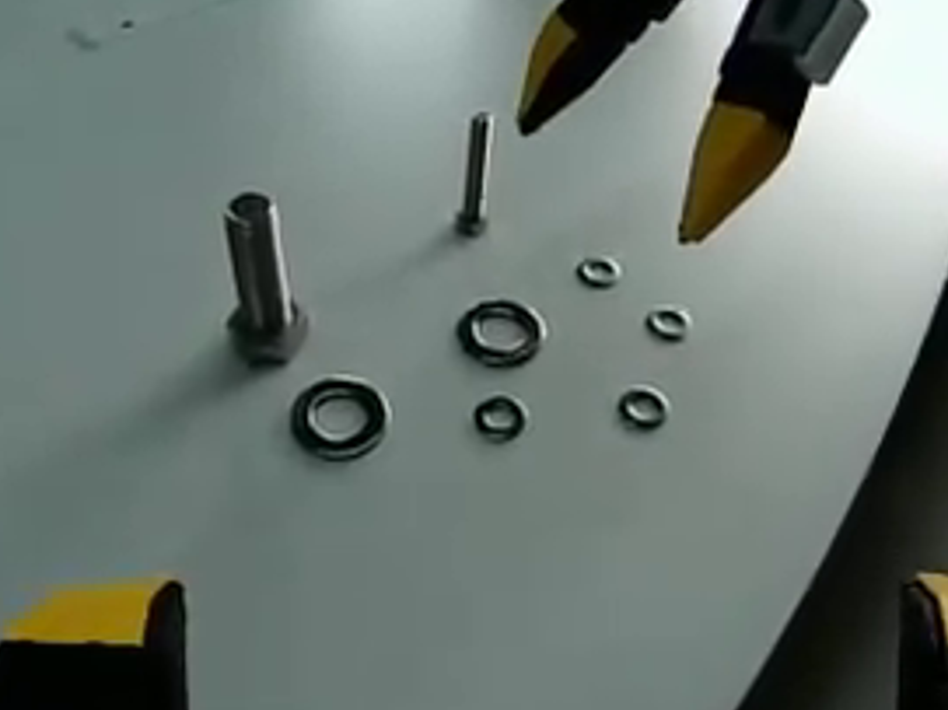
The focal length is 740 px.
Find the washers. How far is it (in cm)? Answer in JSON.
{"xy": [344, 417], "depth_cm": 26.1}
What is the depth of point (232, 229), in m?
0.242
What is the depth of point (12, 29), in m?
0.507
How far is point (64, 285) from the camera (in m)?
0.293
